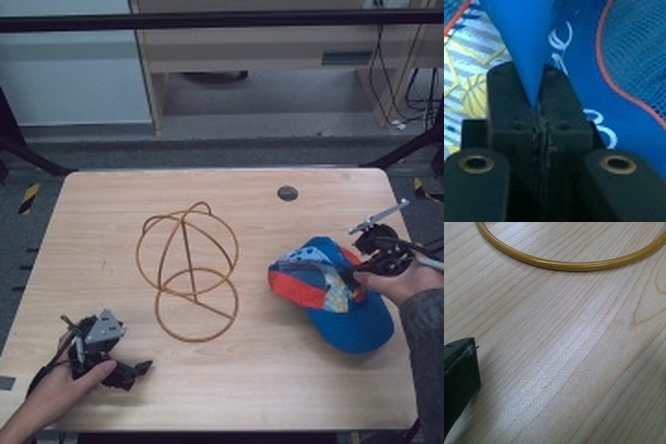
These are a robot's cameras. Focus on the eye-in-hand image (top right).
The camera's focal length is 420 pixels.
> Need depth of pixel (599, 87) from the camera.
a: 5 cm
b: 3 cm
c: 8 cm
d: 14 cm
d: 14 cm
> What depth would a depth sensor at the camera report for pixel (589, 41)?
a: 14 cm
b: 37 cm
c: 59 cm
d: 22 cm
a: 14 cm
> For this image, determine the depth of pixel (491, 166).
a: 15 cm
b: 7 cm
b: 7 cm
> the depth at pixel (580, 213)?
a: 4 cm
b: 8 cm
b: 8 cm
> At what distance from the camera does pixel (560, 182) appear?
a: 8 cm
b: 4 cm
a: 8 cm
> what is distance of pixel (477, 153) to the camera
a: 1 cm
b: 2 cm
c: 4 cm
d: 7 cm
d: 7 cm
> what's the real distance pixel (477, 153) to pixel (589, 41)
a: 64 cm
b: 15 cm
c: 8 cm
d: 32 cm
c: 8 cm
> Distance of pixel (649, 68) from the lens?
a: 28 cm
b: 8 cm
c: 15 cm
c: 15 cm
